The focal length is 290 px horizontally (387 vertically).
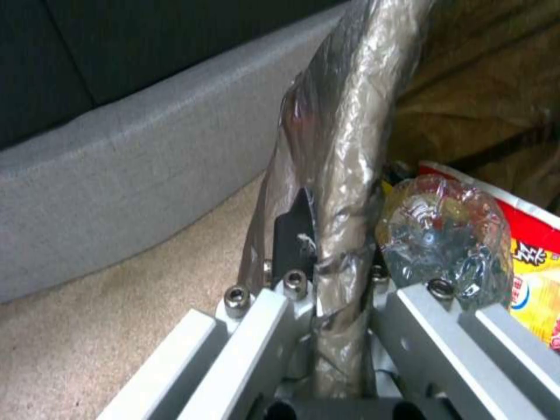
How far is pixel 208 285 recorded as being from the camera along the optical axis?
442 mm

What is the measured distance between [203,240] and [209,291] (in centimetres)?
7.3

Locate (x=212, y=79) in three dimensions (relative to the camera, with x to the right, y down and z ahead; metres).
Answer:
(-0.090, -0.134, 0.371)

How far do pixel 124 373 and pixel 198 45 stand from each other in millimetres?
341

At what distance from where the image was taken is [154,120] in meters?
0.343

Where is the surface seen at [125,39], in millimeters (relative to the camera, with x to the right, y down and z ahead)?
(-167, -142, 300)

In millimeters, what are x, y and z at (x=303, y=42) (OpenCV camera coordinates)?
(36, -197, 428)

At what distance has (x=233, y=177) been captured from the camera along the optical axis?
0.493 m

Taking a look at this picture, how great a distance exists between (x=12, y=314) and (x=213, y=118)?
1.161 feet

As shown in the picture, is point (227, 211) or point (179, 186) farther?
point (227, 211)

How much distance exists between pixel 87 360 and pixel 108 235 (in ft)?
0.427

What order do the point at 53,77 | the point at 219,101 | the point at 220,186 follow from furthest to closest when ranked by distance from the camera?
the point at 220,186, the point at 219,101, the point at 53,77

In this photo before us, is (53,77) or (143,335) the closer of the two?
(53,77)

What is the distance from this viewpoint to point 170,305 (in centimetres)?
42.6

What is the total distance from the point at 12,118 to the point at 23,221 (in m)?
0.098

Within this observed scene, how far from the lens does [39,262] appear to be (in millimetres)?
372

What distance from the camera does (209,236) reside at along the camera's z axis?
0.484m

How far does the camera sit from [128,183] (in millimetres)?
367

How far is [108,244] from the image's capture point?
0.411m

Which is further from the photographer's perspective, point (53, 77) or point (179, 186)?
point (179, 186)

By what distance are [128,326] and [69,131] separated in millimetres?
216

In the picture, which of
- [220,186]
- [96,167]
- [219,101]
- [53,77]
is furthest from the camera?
[220,186]

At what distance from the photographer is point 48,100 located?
0.947 ft
